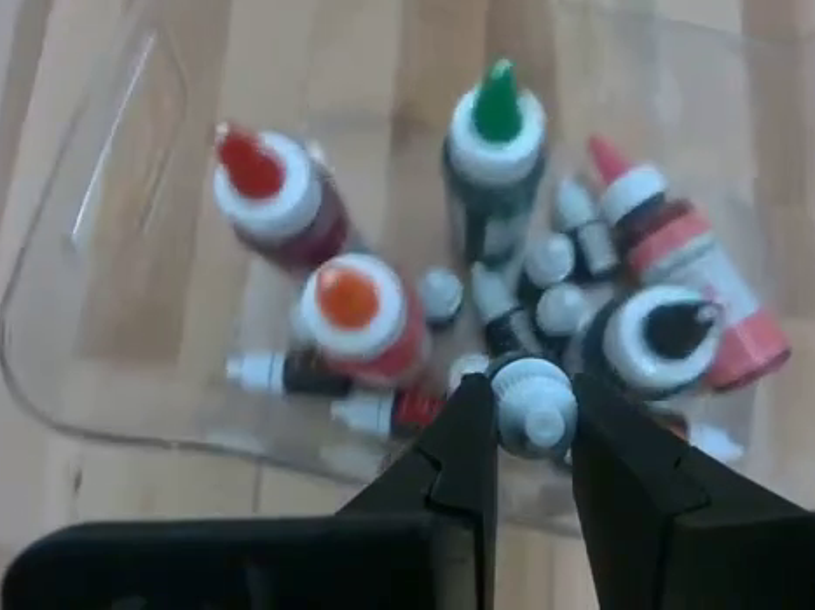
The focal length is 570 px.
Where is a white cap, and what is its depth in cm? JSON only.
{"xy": [531, 387], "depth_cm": 9.3}
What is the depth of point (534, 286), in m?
0.229
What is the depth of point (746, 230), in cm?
26.6
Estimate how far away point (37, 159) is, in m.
0.269
